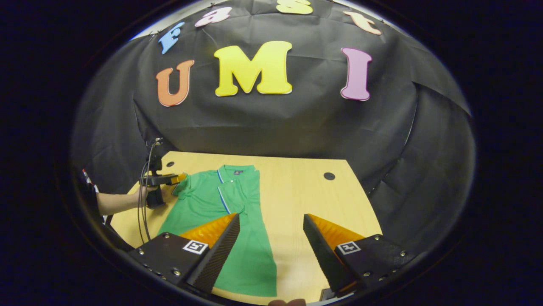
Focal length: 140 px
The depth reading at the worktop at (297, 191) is 47.3 cm.
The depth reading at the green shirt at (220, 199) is 41.6 cm.
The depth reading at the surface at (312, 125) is 56.8 cm.
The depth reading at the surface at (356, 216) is 34.6 cm.
